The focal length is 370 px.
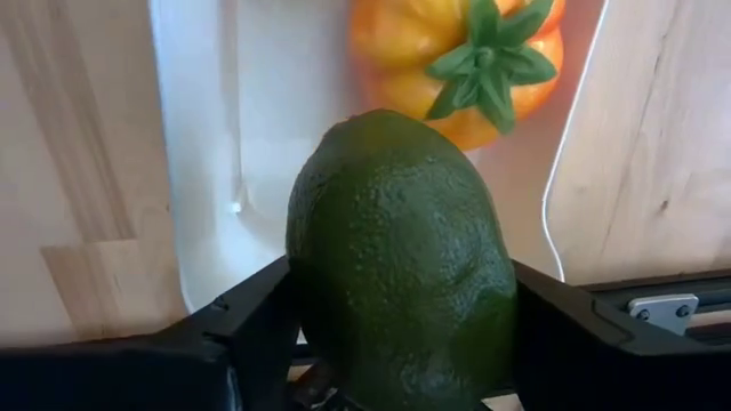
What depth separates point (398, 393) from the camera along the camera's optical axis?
0.242 feet

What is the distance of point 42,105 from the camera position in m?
0.165

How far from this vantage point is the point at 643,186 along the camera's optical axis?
21.9 centimetres

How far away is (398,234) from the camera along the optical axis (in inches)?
2.84

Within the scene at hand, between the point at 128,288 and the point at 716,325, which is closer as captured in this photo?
the point at 128,288

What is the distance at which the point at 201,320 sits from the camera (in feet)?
0.215

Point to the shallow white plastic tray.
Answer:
[195, 171]

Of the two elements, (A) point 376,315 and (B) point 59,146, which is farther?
(B) point 59,146

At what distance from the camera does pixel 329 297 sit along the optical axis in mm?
77

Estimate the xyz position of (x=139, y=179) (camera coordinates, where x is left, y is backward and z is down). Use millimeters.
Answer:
(110, -182, -13)

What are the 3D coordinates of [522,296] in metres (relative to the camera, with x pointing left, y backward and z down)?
(-0.037, -0.086, 0.021)

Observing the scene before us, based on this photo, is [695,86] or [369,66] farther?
[695,86]

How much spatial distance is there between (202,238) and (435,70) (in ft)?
0.478

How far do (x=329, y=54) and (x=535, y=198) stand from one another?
0.139 meters

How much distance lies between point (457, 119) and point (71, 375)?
120 millimetres

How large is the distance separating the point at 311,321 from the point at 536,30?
10.9cm

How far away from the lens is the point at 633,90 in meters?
0.195

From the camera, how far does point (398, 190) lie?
0.073 m
